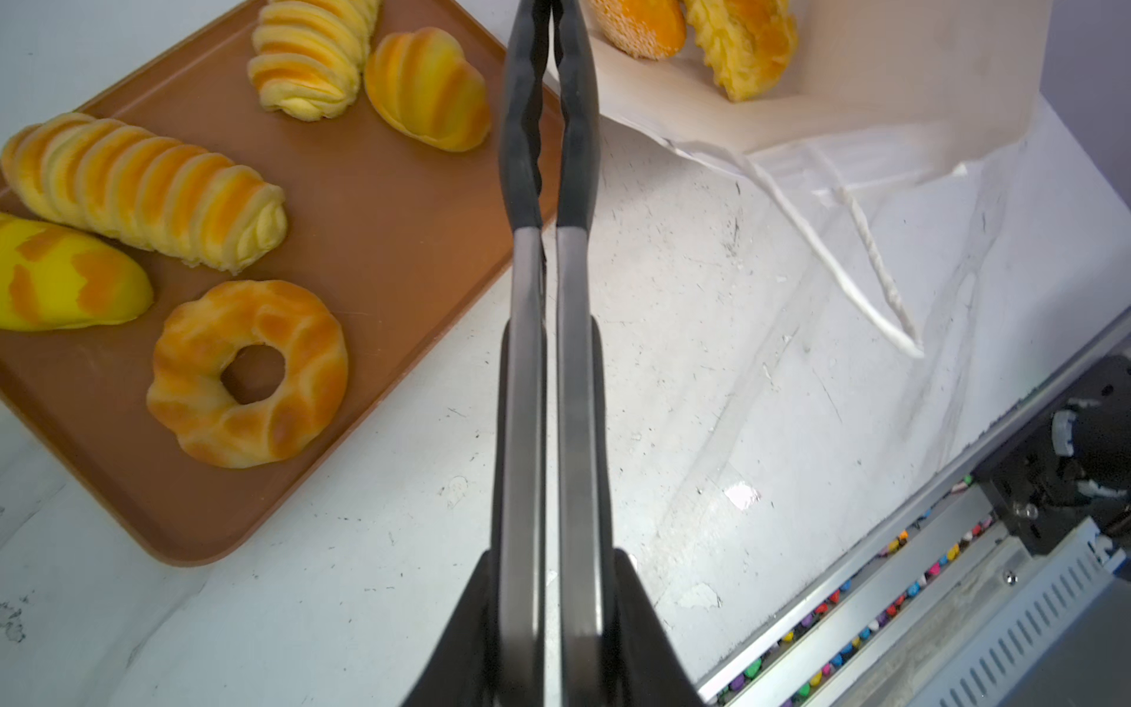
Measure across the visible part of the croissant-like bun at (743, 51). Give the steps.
Actual size ≈ 6.7 cm
Edges: (704, 51), (794, 51)
Apparent size = 794 - 704 = 90 px
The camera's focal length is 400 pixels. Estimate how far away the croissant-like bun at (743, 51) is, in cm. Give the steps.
Distance = focal length × actual size / apparent size = 400 × 6.7 / 90 = 29.8 cm
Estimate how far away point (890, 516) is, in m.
0.30
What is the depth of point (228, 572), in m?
0.23
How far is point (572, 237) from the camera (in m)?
0.09
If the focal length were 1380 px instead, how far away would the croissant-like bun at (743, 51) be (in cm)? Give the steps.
Distance = focal length × actual size / apparent size = 1380 × 6.7 / 90 = 102.7 cm
